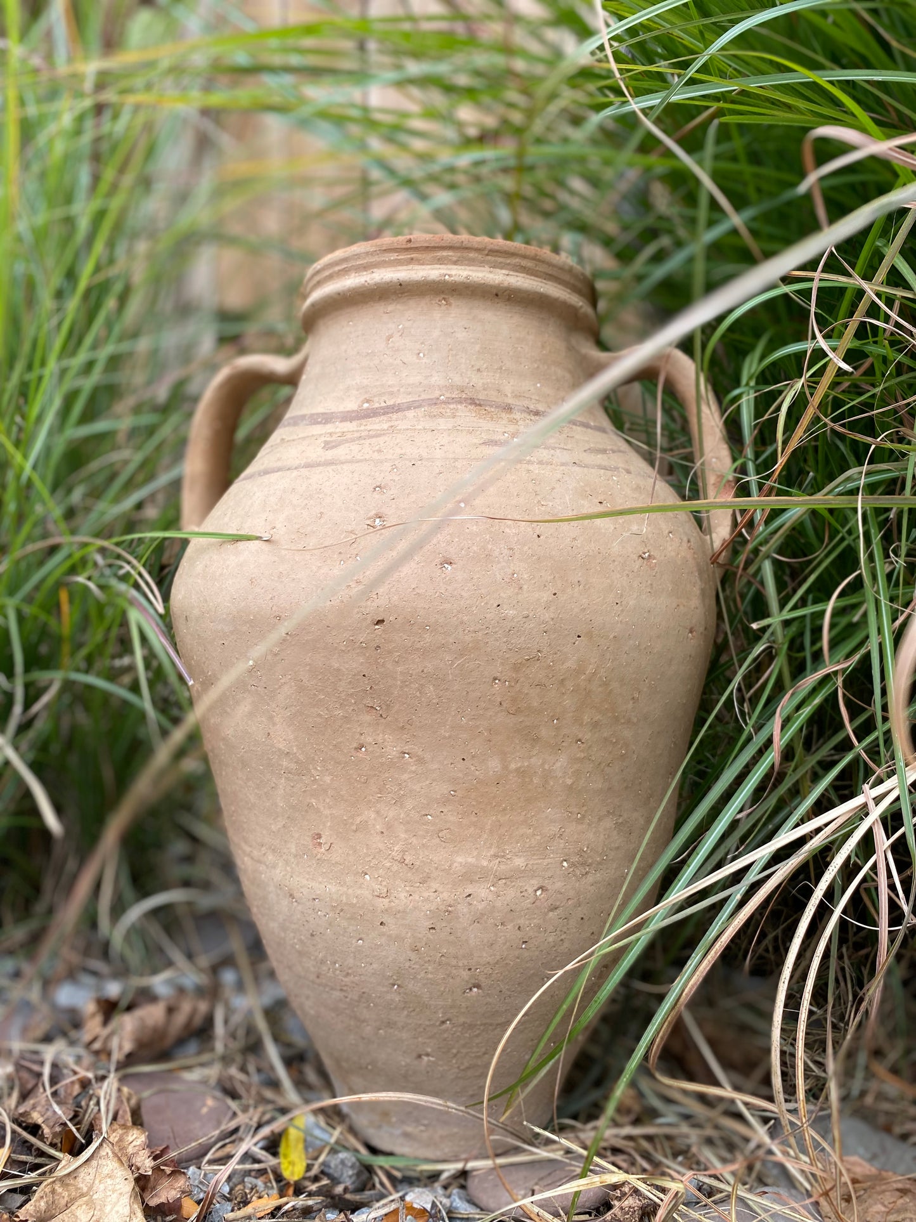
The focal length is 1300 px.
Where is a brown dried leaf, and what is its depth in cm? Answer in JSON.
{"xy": [143, 1025], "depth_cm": 72.3}
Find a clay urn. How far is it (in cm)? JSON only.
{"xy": [444, 675], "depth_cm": 56.0}
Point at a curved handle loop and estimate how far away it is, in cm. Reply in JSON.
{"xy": [701, 432], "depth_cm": 60.5}
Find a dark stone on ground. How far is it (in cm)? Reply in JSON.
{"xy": [180, 1112], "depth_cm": 65.3}
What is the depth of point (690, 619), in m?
0.598
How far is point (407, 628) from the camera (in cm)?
55.7
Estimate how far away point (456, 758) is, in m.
0.568
